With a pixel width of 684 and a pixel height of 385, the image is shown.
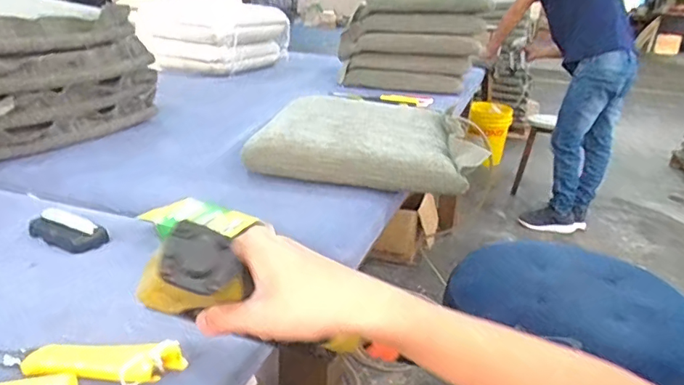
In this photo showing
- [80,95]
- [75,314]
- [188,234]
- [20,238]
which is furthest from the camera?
[80,95]

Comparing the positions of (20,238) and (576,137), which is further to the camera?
(576,137)

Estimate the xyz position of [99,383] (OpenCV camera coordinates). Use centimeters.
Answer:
(-20.6, 16.2, 43.8)

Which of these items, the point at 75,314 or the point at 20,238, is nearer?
the point at 75,314

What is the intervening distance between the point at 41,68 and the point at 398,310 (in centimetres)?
85.3

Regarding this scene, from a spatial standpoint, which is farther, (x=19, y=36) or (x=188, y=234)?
(x=19, y=36)

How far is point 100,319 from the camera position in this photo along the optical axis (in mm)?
531

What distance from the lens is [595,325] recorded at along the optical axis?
0.91 metres

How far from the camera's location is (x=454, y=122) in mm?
1076

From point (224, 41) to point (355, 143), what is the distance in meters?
1.16

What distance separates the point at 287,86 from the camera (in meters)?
1.88

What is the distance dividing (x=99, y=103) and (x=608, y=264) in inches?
43.04

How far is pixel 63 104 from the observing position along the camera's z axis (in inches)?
38.39

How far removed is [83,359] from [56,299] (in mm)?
139

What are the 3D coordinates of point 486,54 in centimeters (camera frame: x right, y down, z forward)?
(75.6, -71.8, 269.8)

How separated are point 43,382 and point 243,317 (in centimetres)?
19.5

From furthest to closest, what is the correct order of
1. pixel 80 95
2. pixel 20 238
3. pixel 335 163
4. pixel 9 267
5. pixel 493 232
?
pixel 493 232
pixel 80 95
pixel 335 163
pixel 20 238
pixel 9 267

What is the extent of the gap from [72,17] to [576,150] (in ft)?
7.96

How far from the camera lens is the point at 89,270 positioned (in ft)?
2.04

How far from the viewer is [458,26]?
1.80 m

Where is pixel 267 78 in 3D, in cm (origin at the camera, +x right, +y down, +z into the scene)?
(-27.9, -42.6, 193.8)

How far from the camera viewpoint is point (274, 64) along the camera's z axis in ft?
7.26

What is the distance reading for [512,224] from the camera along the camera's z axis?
2727 millimetres
